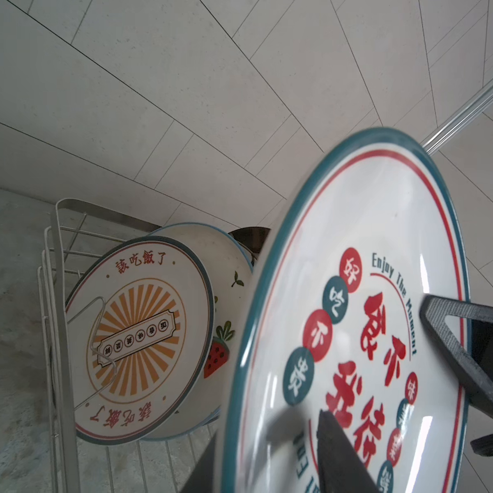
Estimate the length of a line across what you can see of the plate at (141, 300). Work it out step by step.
Physical size ~ 17.6 cm
Opposite edges: (135, 239), (148, 431)
Size in the image = sqrt((148 - 135)**2 + (431 - 239)**2) = 192 px
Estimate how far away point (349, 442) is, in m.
0.074
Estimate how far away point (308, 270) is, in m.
0.099
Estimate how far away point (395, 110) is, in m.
0.619
